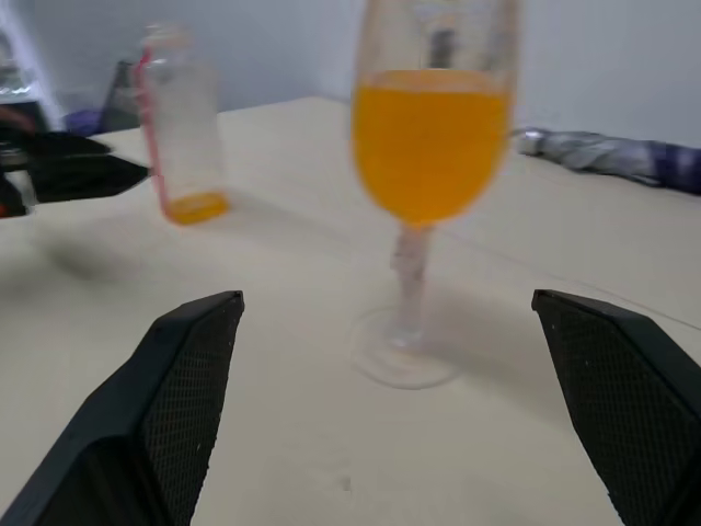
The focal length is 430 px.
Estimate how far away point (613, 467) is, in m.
0.073
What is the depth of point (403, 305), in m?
0.252
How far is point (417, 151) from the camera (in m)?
0.175
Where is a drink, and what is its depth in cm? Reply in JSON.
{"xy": [432, 126], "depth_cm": 16.9}
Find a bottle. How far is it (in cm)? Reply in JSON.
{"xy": [176, 98], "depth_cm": 35.1}
